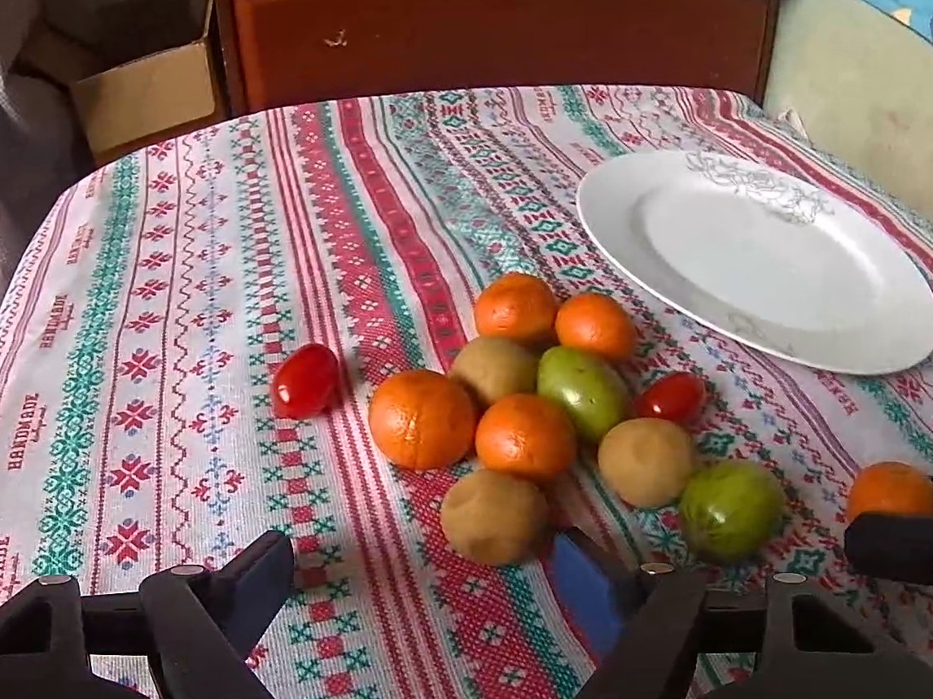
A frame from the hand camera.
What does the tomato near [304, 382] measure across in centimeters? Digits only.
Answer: 2.2
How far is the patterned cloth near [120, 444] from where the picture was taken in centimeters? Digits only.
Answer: 19.9
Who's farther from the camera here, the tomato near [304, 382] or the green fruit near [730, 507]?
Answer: tomato
